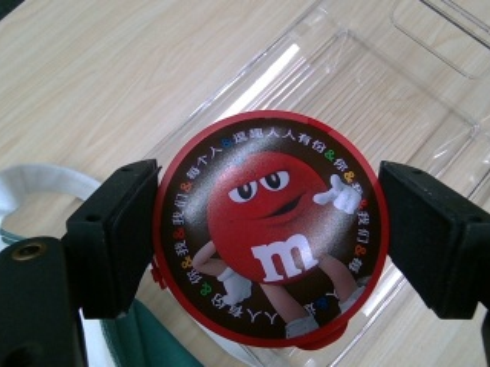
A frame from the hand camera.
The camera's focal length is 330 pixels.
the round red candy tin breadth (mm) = 58
